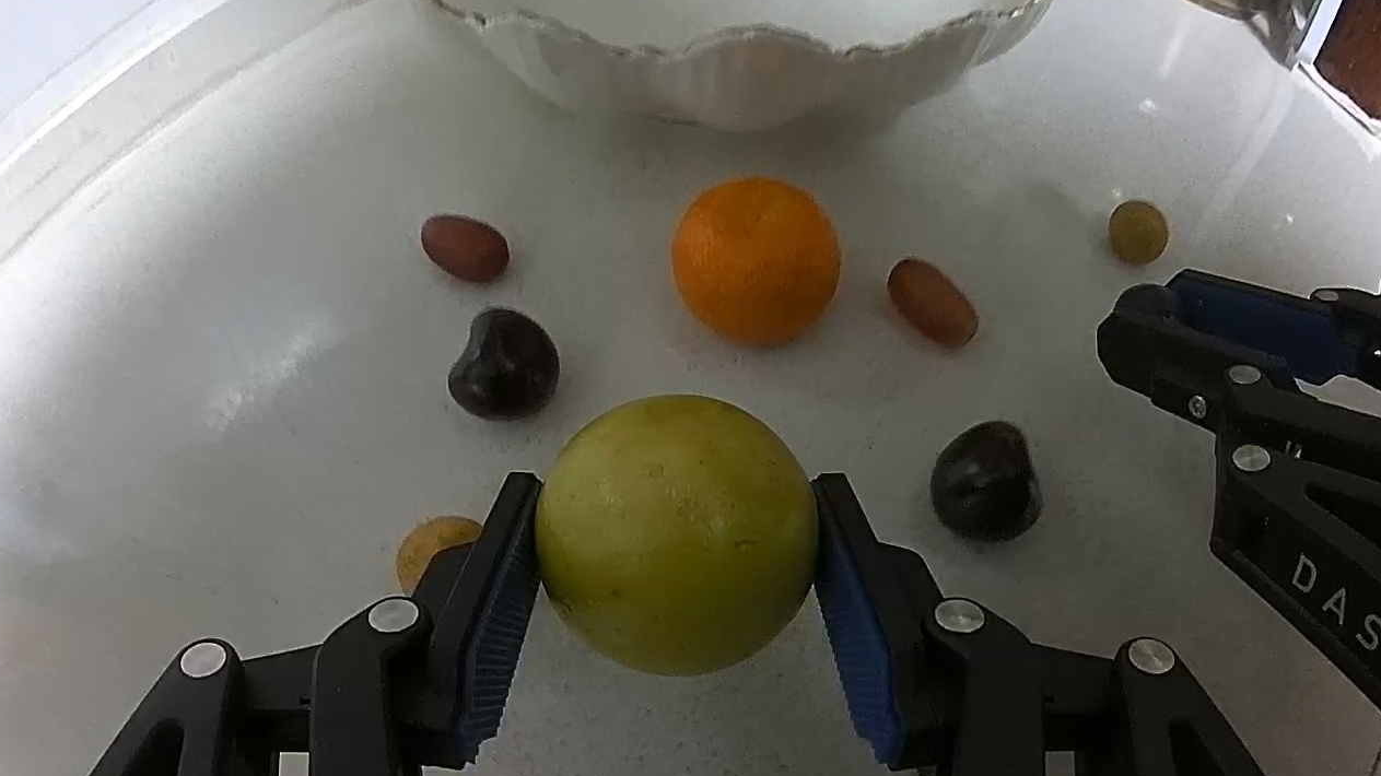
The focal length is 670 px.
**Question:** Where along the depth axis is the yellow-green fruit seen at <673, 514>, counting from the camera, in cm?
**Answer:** About 9 cm

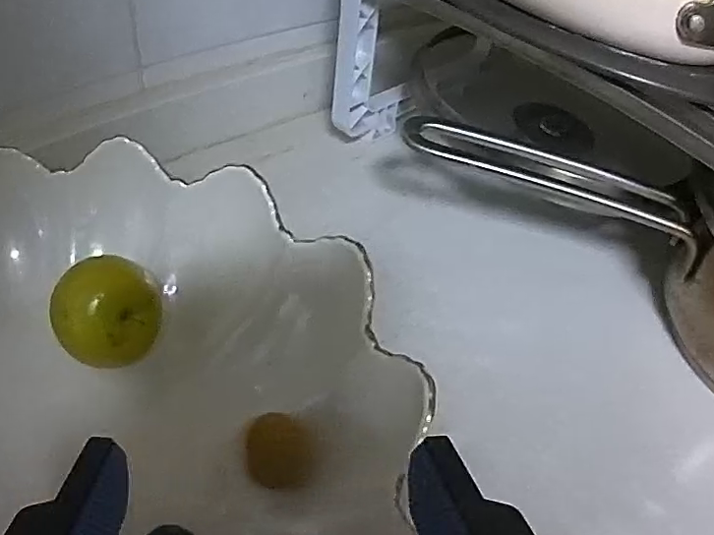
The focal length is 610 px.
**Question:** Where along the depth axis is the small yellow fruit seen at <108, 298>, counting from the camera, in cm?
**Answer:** About 24 cm

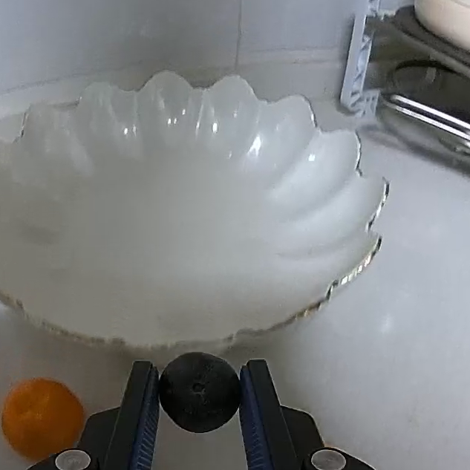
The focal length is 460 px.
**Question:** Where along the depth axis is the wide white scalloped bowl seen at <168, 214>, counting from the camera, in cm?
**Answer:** About 35 cm

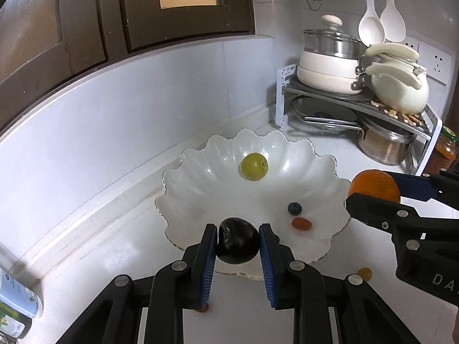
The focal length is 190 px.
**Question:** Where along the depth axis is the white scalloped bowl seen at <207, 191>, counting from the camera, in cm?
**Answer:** About 34 cm

